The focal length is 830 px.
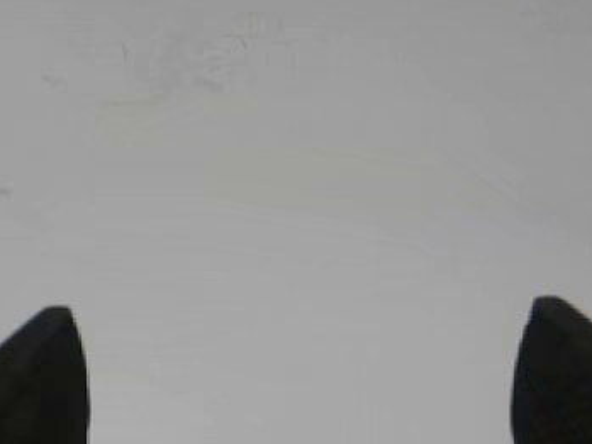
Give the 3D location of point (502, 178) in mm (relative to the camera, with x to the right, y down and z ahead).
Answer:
(105, -22, 419)

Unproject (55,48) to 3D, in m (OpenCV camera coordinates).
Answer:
(-0.132, -0.095, 0.459)

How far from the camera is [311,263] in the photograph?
0.39m

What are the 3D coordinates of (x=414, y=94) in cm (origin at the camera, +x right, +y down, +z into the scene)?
(6.5, -7.0, 45.1)

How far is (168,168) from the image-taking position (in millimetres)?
414

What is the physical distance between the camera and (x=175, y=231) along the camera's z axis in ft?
1.29

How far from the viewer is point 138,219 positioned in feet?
1.30

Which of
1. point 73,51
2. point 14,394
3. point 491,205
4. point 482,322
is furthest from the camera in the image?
point 73,51

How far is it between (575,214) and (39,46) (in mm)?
298

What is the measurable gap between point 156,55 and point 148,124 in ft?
0.17

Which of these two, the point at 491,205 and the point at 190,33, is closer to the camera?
the point at 491,205

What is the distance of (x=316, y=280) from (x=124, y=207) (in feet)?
0.32

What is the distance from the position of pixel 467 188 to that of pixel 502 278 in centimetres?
5.3

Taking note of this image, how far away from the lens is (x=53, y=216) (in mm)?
394

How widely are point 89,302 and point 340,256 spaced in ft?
0.38

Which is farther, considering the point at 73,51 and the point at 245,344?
the point at 73,51

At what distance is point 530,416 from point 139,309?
0.891 ft

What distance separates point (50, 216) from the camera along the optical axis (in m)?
0.39

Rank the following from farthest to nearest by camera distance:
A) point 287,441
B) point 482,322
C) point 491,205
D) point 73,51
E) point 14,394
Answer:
point 73,51 → point 491,205 → point 482,322 → point 287,441 → point 14,394

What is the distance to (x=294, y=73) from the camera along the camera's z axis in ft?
1.50

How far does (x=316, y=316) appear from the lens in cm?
36.9

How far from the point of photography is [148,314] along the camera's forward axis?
1.202ft

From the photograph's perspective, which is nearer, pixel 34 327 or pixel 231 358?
pixel 34 327
